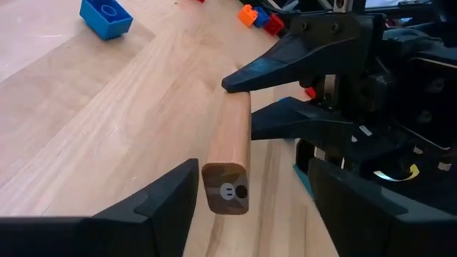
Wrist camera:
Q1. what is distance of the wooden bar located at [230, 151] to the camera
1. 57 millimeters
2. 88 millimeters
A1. 2

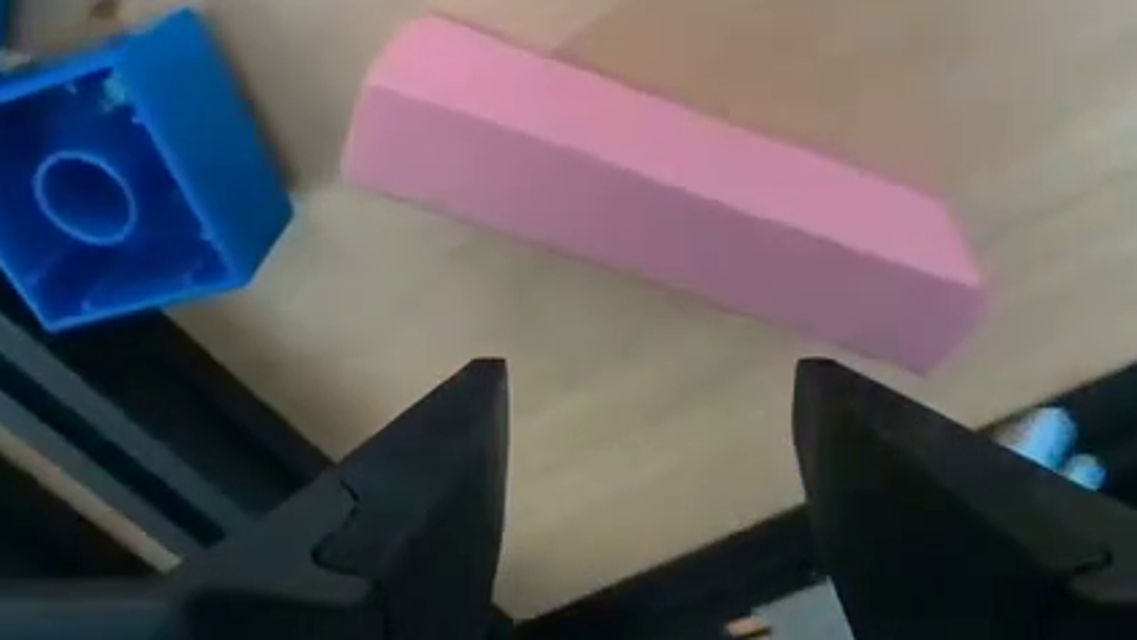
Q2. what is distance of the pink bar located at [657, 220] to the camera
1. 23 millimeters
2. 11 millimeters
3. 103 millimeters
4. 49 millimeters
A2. 3

